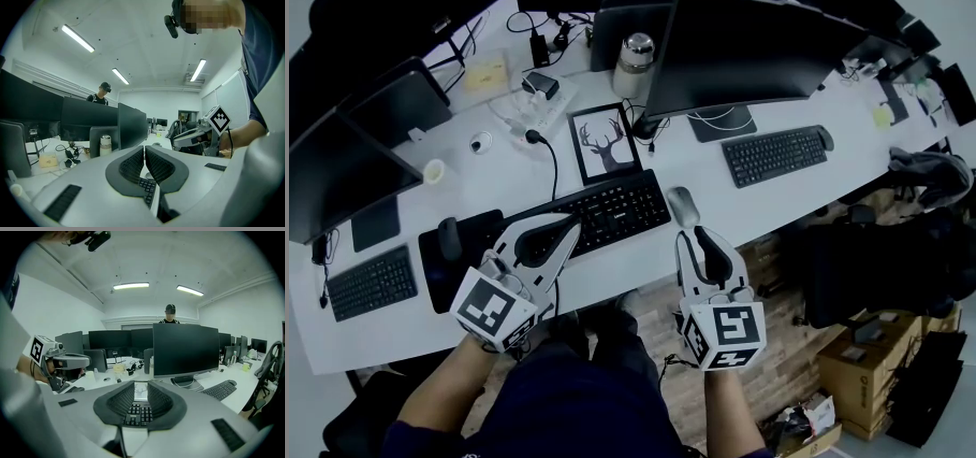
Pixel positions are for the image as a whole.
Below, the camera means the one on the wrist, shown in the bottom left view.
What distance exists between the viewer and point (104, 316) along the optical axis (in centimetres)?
302.2

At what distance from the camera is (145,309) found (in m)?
2.907

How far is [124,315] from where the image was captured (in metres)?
2.978

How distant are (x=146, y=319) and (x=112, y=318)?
159.4 centimetres

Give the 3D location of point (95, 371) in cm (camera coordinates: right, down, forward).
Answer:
(-49.8, 27.1, 60.8)

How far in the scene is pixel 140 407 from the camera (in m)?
0.261

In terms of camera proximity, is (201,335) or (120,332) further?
(120,332)

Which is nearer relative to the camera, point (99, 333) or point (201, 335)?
point (201, 335)

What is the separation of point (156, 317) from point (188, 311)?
1926 mm

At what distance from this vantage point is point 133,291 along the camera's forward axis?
2.426 m

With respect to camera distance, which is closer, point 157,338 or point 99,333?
point 157,338

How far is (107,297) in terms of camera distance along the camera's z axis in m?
2.627

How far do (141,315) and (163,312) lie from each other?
1038 mm

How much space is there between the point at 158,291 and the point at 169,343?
327.2cm

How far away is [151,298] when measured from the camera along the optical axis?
2.812 m

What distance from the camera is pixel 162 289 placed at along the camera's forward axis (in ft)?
7.646

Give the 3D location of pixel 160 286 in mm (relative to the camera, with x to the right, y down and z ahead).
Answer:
(769, -2492, 2228)

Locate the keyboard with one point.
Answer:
[136,413]
